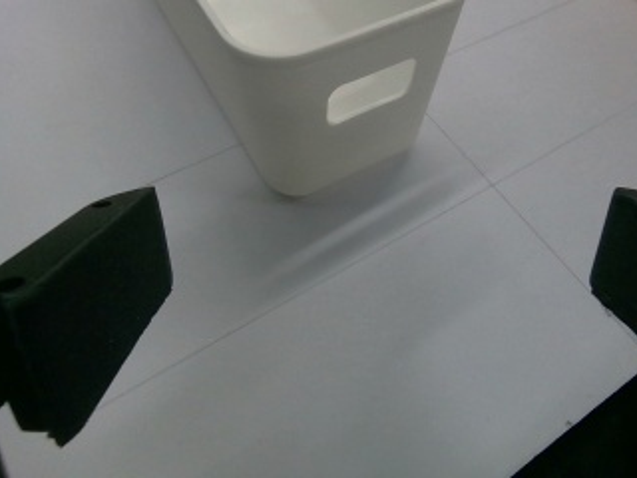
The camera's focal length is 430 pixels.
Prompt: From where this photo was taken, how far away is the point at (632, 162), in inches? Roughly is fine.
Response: 9

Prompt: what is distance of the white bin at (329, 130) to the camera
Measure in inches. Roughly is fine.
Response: 7

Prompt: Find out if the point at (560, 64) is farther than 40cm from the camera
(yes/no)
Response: No.

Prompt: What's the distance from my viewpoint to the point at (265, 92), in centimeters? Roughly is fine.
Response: 15

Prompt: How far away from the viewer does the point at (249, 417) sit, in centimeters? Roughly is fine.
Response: 17

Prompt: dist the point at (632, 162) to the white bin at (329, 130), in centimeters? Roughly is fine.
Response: 18

